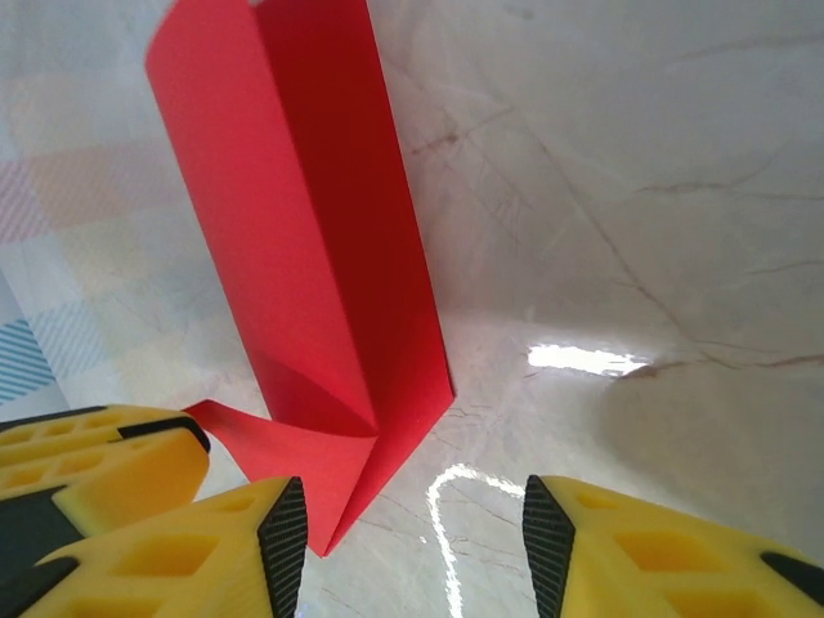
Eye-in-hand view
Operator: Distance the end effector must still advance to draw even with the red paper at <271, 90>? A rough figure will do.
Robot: 0.03 m
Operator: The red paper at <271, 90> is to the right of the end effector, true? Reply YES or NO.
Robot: NO
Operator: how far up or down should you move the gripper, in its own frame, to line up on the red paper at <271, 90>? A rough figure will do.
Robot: up: 0.07 m
